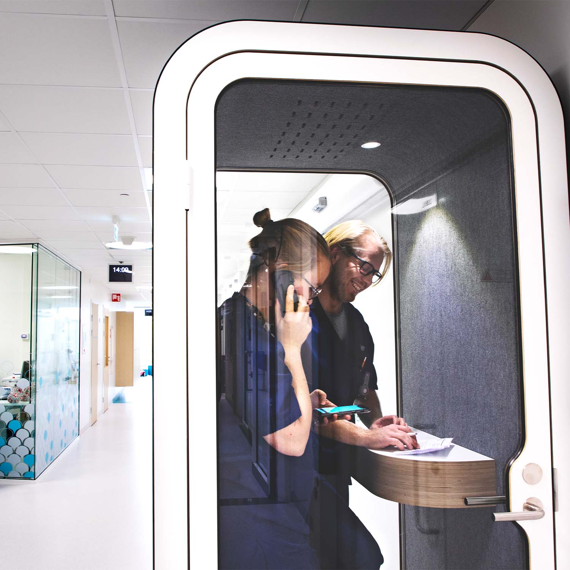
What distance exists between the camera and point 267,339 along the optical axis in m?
1.24

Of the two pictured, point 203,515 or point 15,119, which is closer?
point 203,515

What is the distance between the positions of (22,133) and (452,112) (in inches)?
104

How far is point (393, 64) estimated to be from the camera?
1277mm

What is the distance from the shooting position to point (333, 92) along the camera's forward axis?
1.27 m

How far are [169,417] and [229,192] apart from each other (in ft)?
1.76

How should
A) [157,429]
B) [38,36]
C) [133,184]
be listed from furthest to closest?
[133,184] > [38,36] > [157,429]

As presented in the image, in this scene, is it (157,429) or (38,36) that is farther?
(38,36)

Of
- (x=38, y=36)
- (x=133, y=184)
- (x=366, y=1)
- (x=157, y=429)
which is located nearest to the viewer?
(x=157, y=429)

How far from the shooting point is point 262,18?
188 centimetres

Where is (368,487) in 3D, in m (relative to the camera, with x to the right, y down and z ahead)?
(0.21, 0.50, 1.27)

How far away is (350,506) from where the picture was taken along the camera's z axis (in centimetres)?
126

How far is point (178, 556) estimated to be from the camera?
115 cm

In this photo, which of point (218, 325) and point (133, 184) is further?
point (133, 184)

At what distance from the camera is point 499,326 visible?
4.22 feet

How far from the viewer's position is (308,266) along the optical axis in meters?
1.27

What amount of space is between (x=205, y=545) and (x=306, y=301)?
1.96ft

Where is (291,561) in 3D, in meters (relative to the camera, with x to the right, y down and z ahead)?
(0.02, 0.66, 1.23)

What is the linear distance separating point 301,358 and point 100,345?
34.8ft

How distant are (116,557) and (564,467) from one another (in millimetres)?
3617

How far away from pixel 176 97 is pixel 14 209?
4227mm

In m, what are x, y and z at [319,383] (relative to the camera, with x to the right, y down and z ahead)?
(0.08, 0.24, 1.25)

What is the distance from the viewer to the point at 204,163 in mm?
1204
